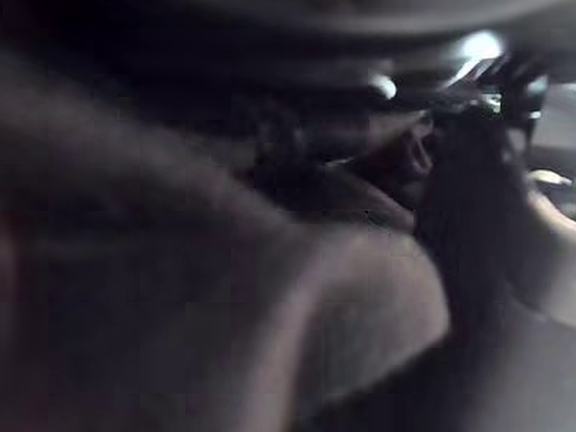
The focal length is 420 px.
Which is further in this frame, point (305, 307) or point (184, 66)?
point (184, 66)

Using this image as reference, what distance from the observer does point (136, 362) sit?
0.06 metres

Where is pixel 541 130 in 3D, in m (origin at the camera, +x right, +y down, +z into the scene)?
(0.037, -0.013, 0.058)

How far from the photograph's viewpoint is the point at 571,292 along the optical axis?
5.2 cm

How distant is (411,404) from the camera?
0.07 metres

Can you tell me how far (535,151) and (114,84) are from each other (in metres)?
0.07

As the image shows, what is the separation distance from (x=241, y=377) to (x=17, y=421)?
0.086ft

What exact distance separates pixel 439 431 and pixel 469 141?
0.185 feet

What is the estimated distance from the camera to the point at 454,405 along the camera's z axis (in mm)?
77

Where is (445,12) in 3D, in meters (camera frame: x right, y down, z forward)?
(0.022, -0.028, 0.056)

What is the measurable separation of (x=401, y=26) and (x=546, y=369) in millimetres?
55

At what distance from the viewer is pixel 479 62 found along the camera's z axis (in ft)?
0.21

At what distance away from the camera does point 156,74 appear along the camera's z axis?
75mm

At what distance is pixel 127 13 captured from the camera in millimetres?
64

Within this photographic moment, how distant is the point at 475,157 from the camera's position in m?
0.06

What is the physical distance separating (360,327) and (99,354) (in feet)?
0.11

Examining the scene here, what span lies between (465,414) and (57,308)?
0.07 m

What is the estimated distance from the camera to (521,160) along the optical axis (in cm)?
5.8

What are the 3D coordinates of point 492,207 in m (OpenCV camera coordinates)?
(0.028, -0.001, 0.055)
